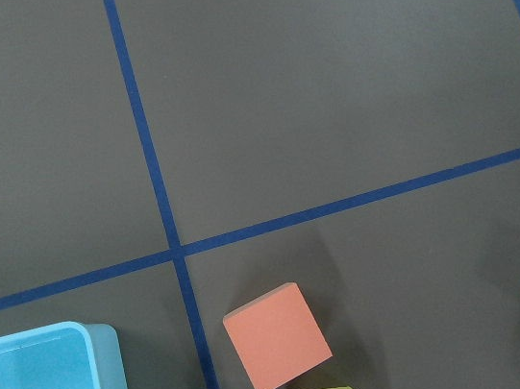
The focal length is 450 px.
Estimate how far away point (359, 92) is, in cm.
43.0
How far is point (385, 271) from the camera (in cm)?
40.3
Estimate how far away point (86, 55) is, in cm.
42.1
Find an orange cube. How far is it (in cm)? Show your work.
Position in the image: (274, 331)
Edge pixels: (256, 299), (295, 375)
Apparent span = √((295 − 256)² + (375 − 299)²) = 85 px
True span ≈ 6.2 cm
Depth = focal length × true span ÷ apparent span = 450 × 6.2 ÷ 85 = 32.8 cm
